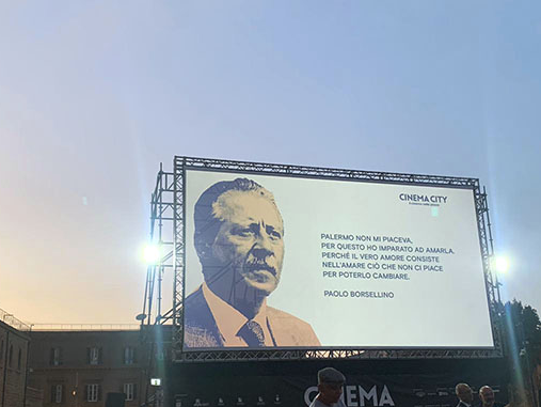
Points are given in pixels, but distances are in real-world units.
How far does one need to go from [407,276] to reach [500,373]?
2.97 m

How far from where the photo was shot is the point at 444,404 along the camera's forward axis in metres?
12.5

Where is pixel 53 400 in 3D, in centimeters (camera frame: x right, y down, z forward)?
(-1487, 1351, 4353)

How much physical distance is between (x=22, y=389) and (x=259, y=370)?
27914 millimetres

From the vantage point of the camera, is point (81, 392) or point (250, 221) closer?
point (250, 221)

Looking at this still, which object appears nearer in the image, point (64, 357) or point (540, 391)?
point (540, 391)

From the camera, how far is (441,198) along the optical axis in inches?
521

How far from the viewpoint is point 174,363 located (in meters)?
11.4

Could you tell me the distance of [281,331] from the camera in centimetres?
1145

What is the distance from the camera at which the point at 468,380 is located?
12724 millimetres

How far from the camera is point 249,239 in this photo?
38.5 feet

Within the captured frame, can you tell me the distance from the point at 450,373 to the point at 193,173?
650cm

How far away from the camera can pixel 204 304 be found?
11.3 metres

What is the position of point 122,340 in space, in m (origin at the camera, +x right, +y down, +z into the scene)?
(-10.64, 9.83, 45.59)

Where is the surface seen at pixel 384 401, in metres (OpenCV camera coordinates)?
(2.24, 3.87, 12.23)

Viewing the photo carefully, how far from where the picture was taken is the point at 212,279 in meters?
11.4

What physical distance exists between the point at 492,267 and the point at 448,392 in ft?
9.04

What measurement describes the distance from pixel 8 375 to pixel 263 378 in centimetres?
2553

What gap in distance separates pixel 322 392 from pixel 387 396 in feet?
21.7

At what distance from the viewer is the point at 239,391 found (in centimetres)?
1174
